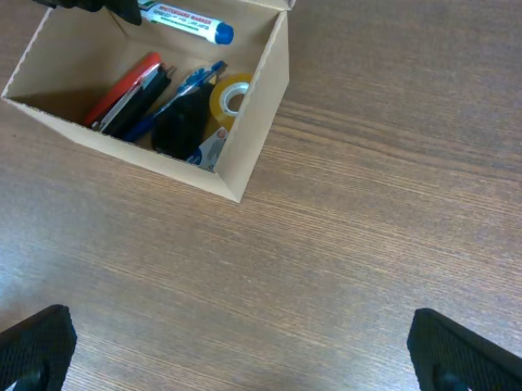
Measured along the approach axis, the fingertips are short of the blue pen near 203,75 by 30.2 centimetres.
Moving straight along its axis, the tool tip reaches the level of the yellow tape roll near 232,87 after 28.1 centimetres.
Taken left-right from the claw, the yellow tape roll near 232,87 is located 1.2 centimetres left.
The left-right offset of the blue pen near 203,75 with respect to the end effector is 4.1 centimetres left.
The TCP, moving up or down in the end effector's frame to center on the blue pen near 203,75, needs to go 3.2 centimetres up.
